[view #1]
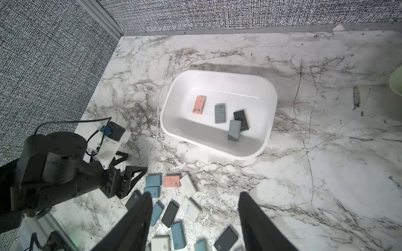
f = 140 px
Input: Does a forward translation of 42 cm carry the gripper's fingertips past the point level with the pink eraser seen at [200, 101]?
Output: yes
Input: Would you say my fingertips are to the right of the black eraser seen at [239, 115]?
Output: no
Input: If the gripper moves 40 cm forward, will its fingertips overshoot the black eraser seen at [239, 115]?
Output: yes
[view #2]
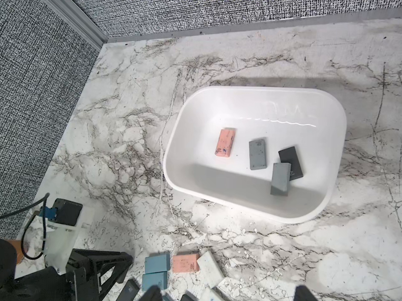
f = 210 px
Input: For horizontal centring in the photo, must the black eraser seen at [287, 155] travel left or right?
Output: left
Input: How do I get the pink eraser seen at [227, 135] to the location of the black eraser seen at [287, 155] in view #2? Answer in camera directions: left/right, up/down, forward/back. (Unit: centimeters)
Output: 9.2 right / 3.8 down / 5.4 back
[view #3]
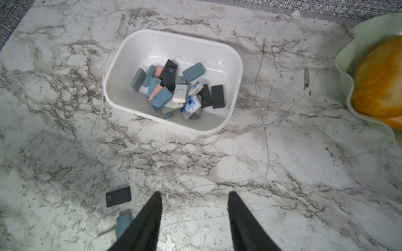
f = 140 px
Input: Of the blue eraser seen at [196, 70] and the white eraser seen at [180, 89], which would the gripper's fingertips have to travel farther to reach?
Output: blue eraser
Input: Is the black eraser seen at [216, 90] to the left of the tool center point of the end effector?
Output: no
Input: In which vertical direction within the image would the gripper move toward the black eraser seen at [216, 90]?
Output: up
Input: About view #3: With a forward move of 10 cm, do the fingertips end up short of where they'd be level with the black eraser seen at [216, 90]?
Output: yes
